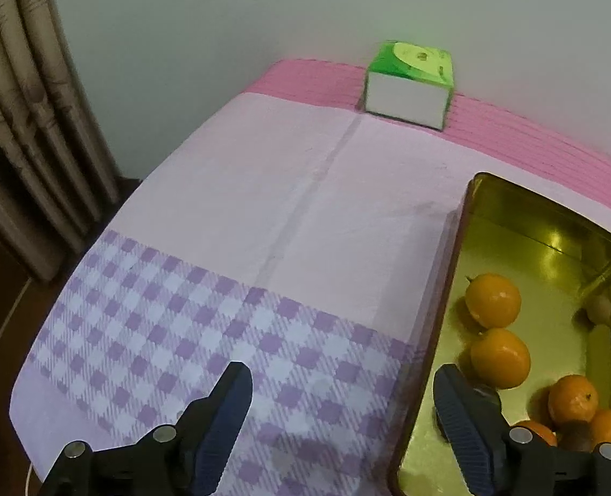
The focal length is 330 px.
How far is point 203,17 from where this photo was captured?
45.9 centimetres

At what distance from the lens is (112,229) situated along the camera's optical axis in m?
0.267

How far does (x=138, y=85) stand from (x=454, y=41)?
65.8cm

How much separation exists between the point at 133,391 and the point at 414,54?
1.446 ft

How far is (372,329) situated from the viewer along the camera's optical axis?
20.5 centimetres

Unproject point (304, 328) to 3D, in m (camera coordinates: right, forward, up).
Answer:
(-0.001, 0.207, -0.051)

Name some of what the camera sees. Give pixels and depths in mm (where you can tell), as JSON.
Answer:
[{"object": "small brownish fruit", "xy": [599, 308], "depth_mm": 183}, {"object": "gold tray", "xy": [545, 250], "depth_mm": 239}, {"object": "curtain", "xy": [6, 105]}]

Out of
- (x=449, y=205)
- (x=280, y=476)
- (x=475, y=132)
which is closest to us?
(x=280, y=476)

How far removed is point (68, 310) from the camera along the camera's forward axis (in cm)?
22.0

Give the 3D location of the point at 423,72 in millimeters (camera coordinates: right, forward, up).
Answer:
(122, 310, 196)

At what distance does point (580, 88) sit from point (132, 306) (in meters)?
0.574

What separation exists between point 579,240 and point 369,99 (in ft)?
0.871

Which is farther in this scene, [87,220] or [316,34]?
[87,220]

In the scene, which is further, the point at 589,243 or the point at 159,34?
the point at 159,34

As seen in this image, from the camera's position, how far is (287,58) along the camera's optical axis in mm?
479

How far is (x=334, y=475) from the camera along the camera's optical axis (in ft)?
0.501

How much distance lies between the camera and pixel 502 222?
0.825ft

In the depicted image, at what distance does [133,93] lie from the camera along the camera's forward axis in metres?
0.662
